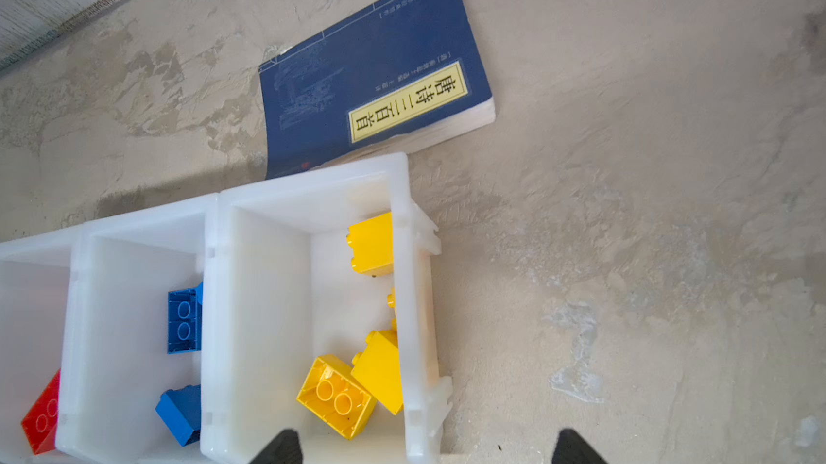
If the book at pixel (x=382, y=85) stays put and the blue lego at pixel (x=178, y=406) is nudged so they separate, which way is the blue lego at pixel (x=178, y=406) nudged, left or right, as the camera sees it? left
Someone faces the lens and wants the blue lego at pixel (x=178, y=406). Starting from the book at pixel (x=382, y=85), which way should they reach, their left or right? right
